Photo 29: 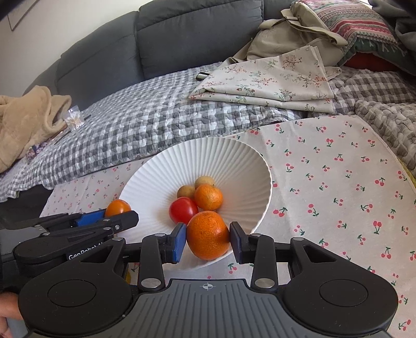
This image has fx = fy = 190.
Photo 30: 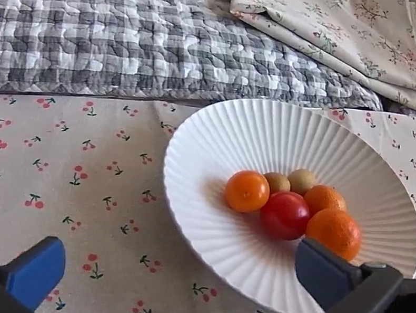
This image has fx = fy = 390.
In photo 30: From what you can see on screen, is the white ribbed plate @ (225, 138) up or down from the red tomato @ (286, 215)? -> up
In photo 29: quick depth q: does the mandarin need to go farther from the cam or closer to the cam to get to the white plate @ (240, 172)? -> farther
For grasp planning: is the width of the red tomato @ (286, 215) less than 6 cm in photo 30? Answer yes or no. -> yes
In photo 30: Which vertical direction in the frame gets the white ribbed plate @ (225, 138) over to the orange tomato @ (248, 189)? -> down
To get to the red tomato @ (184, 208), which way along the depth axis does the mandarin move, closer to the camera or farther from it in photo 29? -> farther
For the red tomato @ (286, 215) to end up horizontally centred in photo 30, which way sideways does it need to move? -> left
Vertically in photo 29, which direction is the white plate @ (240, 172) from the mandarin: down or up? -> up
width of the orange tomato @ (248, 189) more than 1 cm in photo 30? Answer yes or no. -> yes
